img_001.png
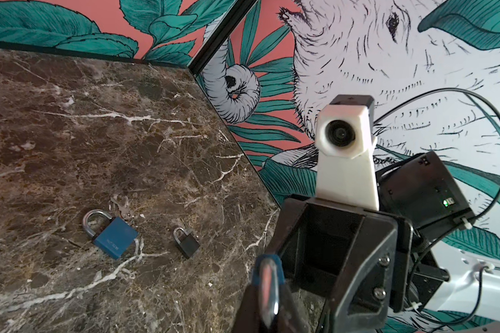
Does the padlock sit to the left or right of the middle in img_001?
left

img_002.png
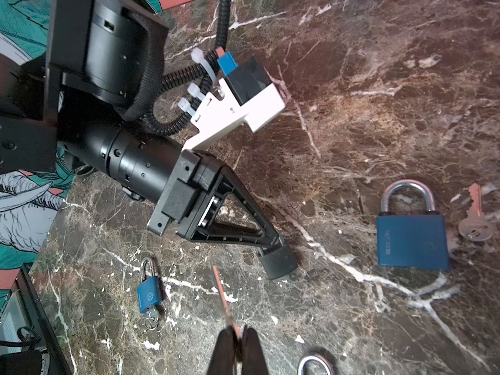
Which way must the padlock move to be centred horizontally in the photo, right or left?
left

